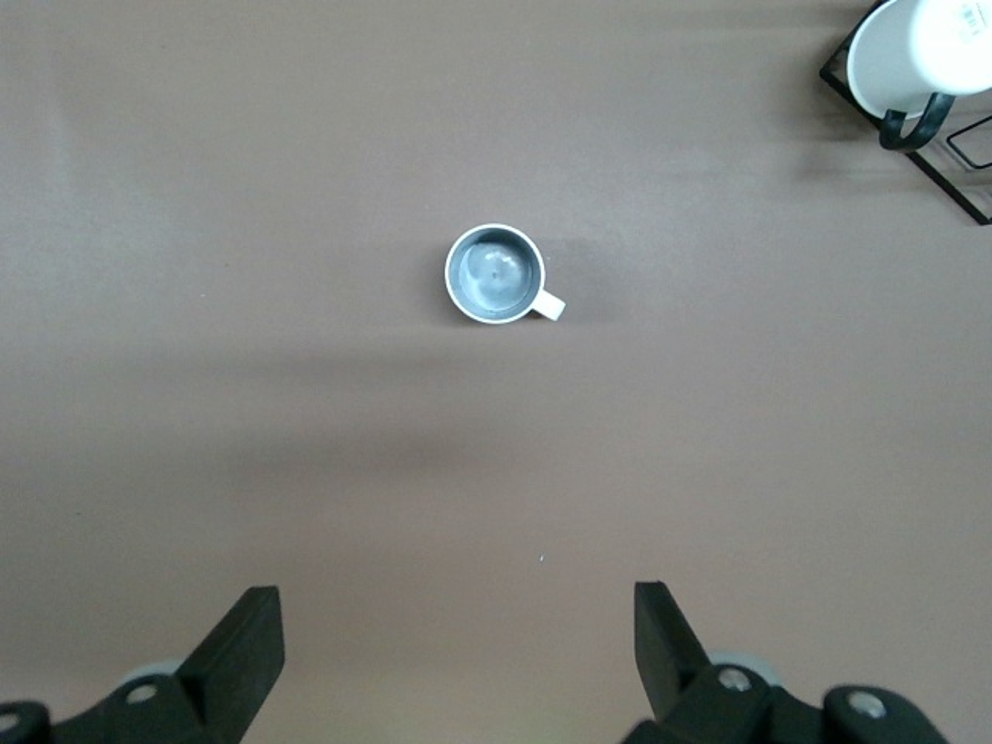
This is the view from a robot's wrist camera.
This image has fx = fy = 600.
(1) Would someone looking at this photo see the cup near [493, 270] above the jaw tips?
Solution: Yes.
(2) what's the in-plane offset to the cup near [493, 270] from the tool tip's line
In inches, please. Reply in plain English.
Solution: I'd say 0.3 inches right and 4.4 inches up.
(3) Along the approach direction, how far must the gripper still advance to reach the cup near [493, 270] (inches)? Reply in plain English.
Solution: Looks like 17.0 inches.
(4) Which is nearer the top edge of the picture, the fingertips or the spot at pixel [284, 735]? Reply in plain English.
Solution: The fingertips are closer to the top edge than the spot at pixel [284, 735].
